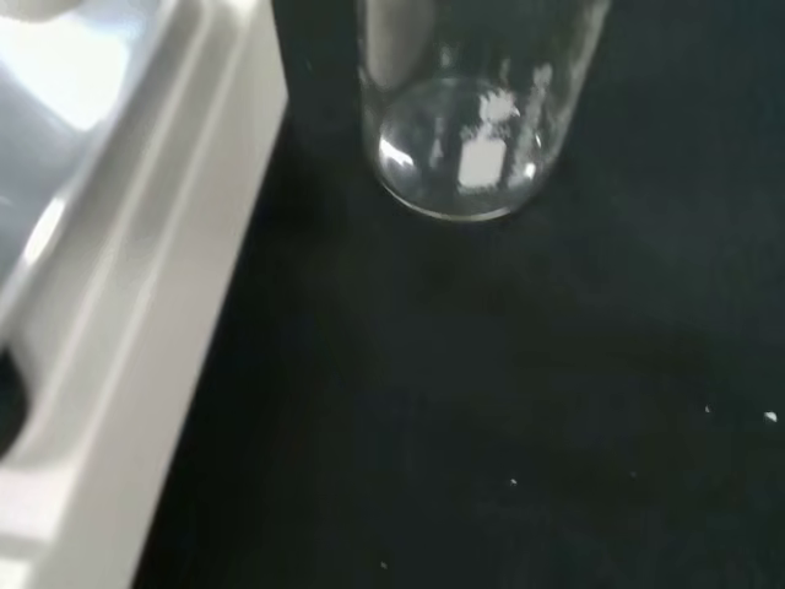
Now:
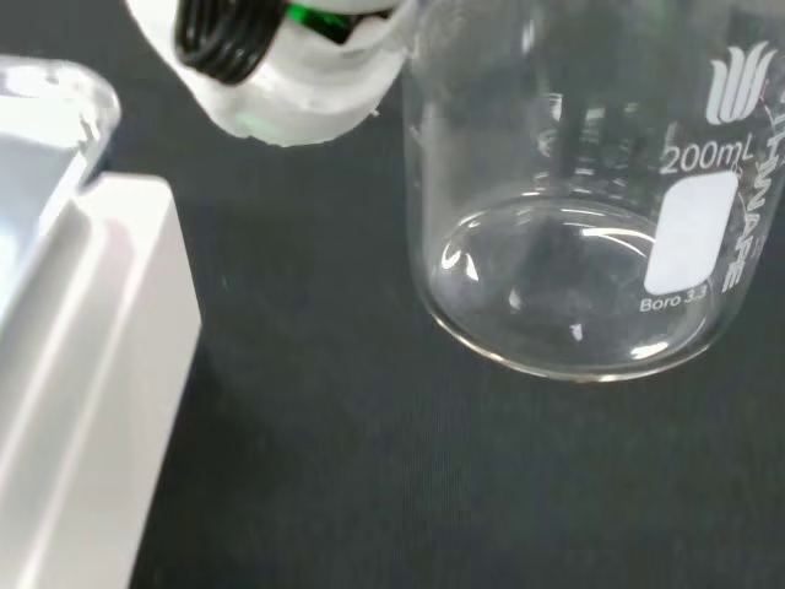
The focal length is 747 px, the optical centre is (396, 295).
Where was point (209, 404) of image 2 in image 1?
[290, 163]
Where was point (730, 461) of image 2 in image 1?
[730, 245]
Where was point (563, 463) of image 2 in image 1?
[581, 234]
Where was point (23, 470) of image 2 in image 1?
[153, 187]
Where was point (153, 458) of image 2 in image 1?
[245, 199]
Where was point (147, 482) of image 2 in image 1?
[241, 216]
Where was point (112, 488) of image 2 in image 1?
[214, 214]
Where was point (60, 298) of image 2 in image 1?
[174, 59]
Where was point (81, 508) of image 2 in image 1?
[193, 222]
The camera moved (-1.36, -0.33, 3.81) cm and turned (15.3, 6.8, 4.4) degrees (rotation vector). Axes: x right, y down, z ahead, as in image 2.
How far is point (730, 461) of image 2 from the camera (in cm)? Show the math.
Match in image 1: (730, 245)
Lens distortion: small
With the camera's turn undone = (730, 245) rotated by (-15.3, -6.8, -4.4) degrees = (635, 423)
Parallax in x = 635 − 730 = -95 px
Pixels from centre = 635 − 396 = 239 px
Depth = (focal length × move right − pixels from centre × move ahead) ÷ parallax = (747 × (-1.36) − 239 × 3.81) ÷ (-95) = (-1015.92 − 910.59) ÷ (-95) = -1926.51 ÷ (-95) = 20.3 cm
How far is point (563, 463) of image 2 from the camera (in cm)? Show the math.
Match in image 1: (581, 234)
Lens distortion: small
With the camera's turn undone = (581, 234) rotated by (-15.3, -6.8, -4.4) degrees = (493, 424)
Parallax in x = 493 − 563 = -70 px
Pixels from centre = 493 − 396 = 97 px
Depth = (focal length × move right − pixels from centre × move ahead) ÷ parallax = (747 × (-1.36) − 97 × 3.81) ÷ (-70) = (-1015.92 − 369.57) ÷ (-70) = -1385.49 ÷ (-70) = 19.8 cm
